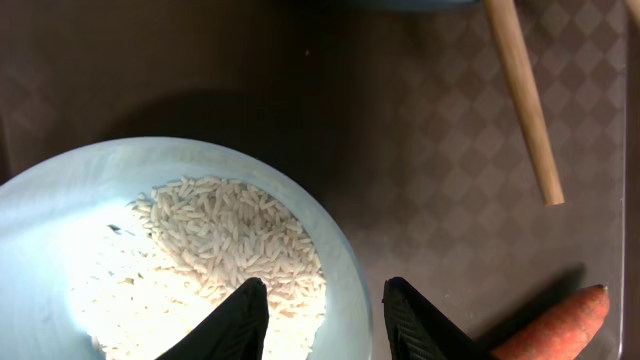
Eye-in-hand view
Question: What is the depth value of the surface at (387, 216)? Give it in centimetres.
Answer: 14.6 cm.

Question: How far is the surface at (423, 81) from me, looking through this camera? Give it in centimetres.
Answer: 14.3 cm.

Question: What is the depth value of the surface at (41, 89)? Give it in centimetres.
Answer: 12.0 cm.

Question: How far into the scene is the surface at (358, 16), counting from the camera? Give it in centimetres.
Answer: 13.6 cm.

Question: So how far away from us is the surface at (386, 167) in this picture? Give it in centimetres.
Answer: 14.4 cm.

